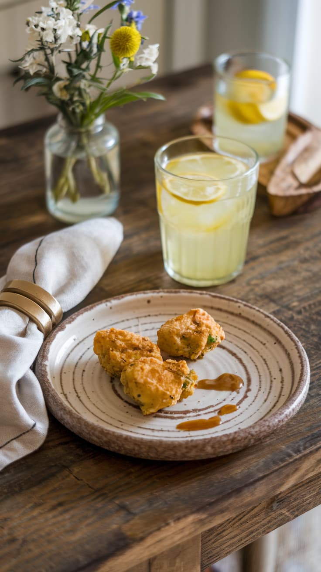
At what distance from the camera does the clear glass jar vase @ (81,170) appear (inches)? Reply in plain English. That's 40.1 inches.
Need the closer of the plate rim and the glass of lemonade @ (205,206) to the camera. Reply in plain English. Should be the plate rim.
Which lies at the greater depth: the spot at (238,115) or the spot at (254,318)? Reply in plain English. The spot at (238,115), I'd say.
Does the speckled stoneware plate @ (159,429) lie beyond 14 inches of the camera? Yes.
Camera-to-spot at (85,341) range (inches)? Reply in plain English. Around 34.1 inches.
How far is the clear glass jar vase @ (81,170) from the speckled stoneware plate @ (159,429) (inches)? Reply in plain English. Approximately 13.4 inches.
How far back from the lens is the spot at (138,207) (inches)? Reply in plain English. Around 43.0 inches.
What is the Euclidean distance between the plate rim @ (161,444) and the glass of lemonade @ (205,206) (inches)? Reply in plain English. approx 10.2 inches
